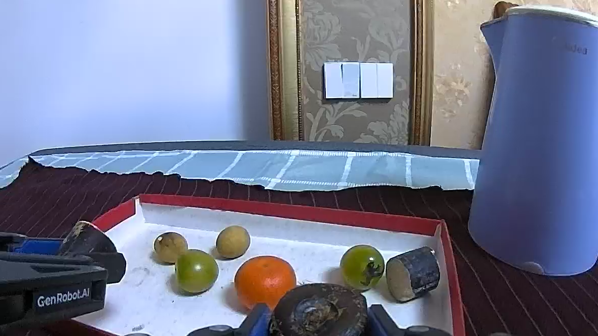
Suppose the blue kettle and the green fruit at 363,262 switched positions. On which side of the green fruit at 363,262 would the blue kettle then be, left or right?
Left.

Which of the green fruit at 363,262 or the blue kettle does not have the other one to its right, from the camera's view?
The blue kettle.

If a waterline drawn on the image rose steadily from its bottom edge, which of the blue kettle or the dark round husked fruit at 318,322 would it reach last?
The blue kettle.

In pixel coordinates where y counts downward from the top row, which of the blue kettle or the green fruit at 363,262 has the larger y value?
The green fruit.

